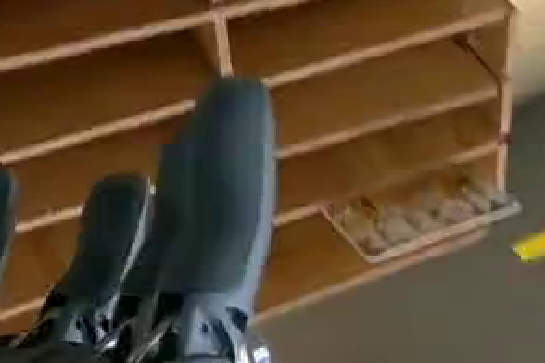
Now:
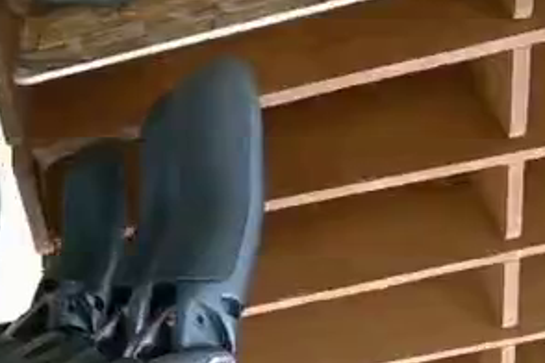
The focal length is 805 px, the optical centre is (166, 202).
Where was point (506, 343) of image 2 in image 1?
hidden
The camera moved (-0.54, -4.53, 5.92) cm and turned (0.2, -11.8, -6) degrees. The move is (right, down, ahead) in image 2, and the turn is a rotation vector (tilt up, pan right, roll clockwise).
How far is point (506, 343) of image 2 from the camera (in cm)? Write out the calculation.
Same point in image 1: hidden, so can't triangulate
Depth ≈ 19.6 cm
